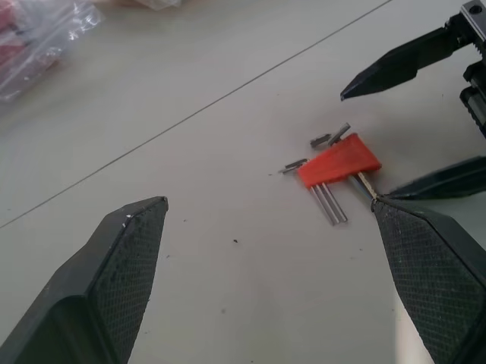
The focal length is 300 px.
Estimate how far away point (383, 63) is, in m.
0.187
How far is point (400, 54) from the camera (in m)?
0.182
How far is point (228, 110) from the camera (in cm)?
25.1
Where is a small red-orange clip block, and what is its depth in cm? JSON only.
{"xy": [348, 158], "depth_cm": 19.7}
